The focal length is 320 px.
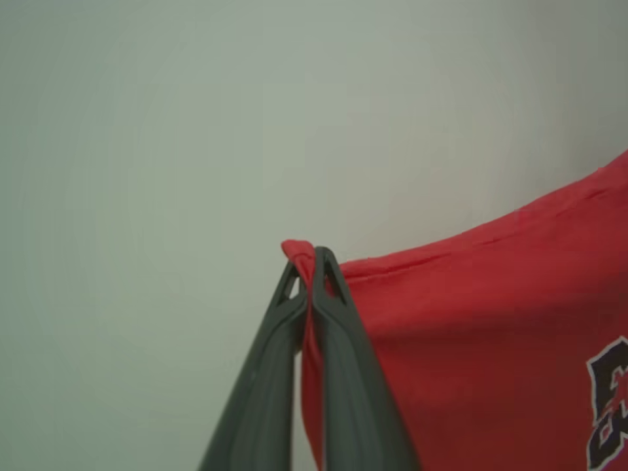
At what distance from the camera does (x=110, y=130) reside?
369 mm

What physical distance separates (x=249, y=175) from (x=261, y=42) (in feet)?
0.643

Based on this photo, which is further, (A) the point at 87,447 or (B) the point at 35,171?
(B) the point at 35,171

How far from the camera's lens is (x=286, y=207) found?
44.5cm

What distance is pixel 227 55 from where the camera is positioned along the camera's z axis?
0.432 metres

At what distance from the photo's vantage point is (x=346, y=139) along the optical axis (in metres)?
0.486

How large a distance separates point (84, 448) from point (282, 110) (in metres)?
0.439

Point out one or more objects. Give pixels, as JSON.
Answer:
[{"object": "garment", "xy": [507, 326]}]

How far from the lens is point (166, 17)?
404 millimetres

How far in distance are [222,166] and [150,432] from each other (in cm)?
32.2

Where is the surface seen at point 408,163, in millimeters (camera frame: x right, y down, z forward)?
(155, -118, 531)

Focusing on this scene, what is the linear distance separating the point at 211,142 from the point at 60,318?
26.6 cm

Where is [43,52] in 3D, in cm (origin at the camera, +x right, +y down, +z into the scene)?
(-31.1, -21.2, 34.6)

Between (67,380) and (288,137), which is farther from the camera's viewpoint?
(288,137)

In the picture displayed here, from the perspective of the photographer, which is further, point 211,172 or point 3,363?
point 211,172

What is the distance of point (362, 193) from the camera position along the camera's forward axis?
0.501 metres

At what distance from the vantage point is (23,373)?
0.253 metres

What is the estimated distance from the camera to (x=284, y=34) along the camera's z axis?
0.469 meters
